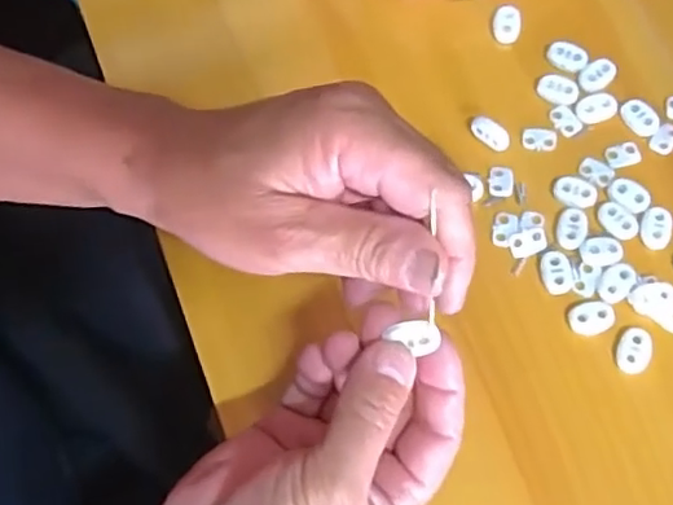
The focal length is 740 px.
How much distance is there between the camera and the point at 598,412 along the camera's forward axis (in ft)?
1.135

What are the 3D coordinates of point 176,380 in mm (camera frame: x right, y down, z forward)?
(-96, 79, 457)

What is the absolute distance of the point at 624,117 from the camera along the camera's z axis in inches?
15.83

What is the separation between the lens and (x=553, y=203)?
387 mm

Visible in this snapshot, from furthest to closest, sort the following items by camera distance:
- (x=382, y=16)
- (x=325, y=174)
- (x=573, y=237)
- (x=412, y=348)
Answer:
(x=382, y=16)
(x=573, y=237)
(x=412, y=348)
(x=325, y=174)

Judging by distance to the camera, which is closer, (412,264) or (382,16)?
(412,264)

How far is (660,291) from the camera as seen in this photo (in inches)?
14.11

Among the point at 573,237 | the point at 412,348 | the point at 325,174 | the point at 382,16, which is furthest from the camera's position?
the point at 382,16

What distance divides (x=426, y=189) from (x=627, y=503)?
0.187m

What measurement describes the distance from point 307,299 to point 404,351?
0.349ft

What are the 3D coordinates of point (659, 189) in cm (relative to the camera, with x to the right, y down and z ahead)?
(17.1, -3.3, 38.6)

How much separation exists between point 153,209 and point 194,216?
0.021m

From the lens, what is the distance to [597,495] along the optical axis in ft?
1.082

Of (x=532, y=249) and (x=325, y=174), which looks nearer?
(x=325, y=174)

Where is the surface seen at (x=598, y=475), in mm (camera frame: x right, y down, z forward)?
(124, 105, 334)

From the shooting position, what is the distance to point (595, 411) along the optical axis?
346mm

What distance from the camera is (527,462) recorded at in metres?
0.345

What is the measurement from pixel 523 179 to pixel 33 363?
0.942 feet

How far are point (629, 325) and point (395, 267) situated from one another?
0.523ft

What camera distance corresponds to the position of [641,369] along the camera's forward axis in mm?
348

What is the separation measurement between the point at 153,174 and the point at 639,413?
0.244 m

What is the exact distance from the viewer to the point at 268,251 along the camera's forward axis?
0.855ft
